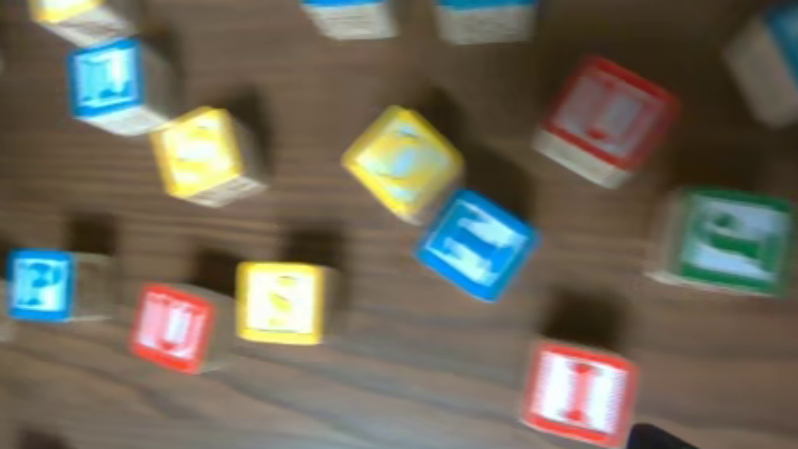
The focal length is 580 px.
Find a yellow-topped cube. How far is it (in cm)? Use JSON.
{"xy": [401, 159], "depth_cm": 21.1}
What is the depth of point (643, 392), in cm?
21.5
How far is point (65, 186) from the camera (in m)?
0.286
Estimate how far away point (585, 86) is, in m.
0.195
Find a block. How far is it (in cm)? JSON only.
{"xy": [599, 134], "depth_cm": 19.3}
